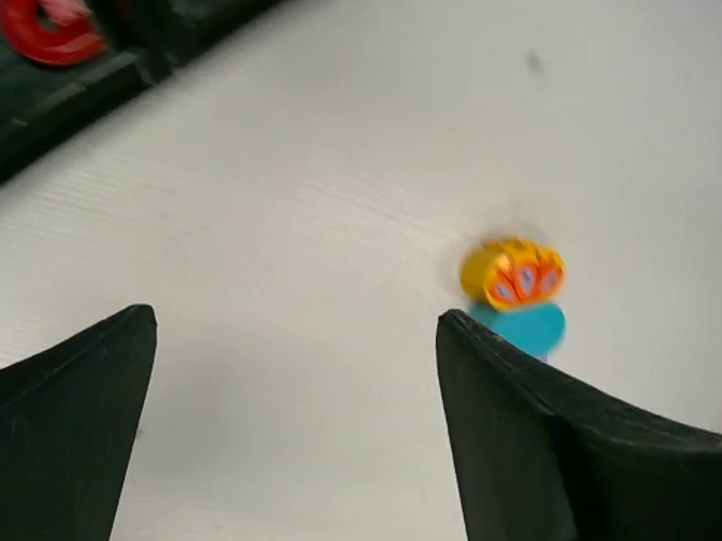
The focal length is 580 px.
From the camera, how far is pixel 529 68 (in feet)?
1.302

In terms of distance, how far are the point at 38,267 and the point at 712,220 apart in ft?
1.651

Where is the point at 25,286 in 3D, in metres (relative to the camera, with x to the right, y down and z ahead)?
(-0.182, 0.009, 0.296)

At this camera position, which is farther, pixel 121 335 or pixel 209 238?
pixel 209 238

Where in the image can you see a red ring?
[15,21]

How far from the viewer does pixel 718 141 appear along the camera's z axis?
478 millimetres

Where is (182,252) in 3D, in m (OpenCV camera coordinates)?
(-0.104, -0.010, 0.327)

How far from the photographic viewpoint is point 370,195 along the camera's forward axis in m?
0.367

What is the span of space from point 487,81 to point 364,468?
27.6cm

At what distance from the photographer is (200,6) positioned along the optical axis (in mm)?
264

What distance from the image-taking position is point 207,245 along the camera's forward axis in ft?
1.089

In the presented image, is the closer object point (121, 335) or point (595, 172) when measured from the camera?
point (121, 335)

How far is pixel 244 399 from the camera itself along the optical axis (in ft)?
1.174

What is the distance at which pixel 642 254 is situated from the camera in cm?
46.7

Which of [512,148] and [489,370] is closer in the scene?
[489,370]

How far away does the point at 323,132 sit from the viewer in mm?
348

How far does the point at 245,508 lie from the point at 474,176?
26.7cm

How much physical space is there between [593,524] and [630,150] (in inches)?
16.98
